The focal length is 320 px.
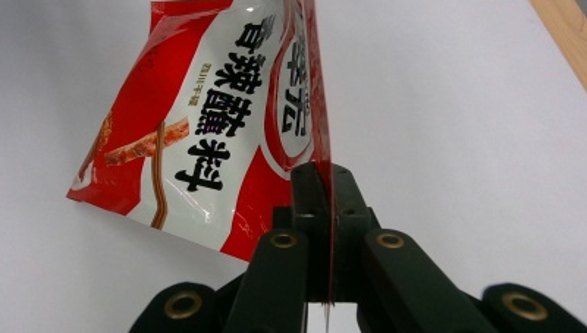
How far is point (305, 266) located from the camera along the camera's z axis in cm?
6.4

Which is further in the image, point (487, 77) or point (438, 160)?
point (487, 77)

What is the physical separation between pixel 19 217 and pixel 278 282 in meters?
0.204

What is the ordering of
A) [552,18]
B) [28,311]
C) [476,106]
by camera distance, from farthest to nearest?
[552,18]
[476,106]
[28,311]

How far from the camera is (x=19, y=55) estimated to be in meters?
0.215

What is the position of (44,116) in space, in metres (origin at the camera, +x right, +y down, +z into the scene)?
(-0.162, -0.033, 0.205)

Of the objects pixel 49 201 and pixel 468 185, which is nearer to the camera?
pixel 49 201

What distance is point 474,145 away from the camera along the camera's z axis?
24.7 cm

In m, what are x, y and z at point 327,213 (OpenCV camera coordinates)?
(0.009, 0.012, 0.082)

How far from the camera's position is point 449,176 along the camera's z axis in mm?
236

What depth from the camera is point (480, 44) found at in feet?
0.916

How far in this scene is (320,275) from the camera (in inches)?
3.25

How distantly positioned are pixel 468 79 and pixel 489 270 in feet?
0.499

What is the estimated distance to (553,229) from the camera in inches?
9.26

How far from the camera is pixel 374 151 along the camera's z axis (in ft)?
0.764

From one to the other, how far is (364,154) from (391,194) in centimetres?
3.4

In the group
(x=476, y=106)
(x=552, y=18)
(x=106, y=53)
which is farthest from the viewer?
(x=552, y=18)

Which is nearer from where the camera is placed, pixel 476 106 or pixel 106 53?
pixel 106 53

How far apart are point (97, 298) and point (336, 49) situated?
0.777 feet

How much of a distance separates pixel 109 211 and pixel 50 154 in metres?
0.054

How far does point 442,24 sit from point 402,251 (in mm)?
278

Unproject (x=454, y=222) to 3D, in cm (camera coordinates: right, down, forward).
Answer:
(11.4, 4.0, 22.5)

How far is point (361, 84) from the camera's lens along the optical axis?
0.249 meters
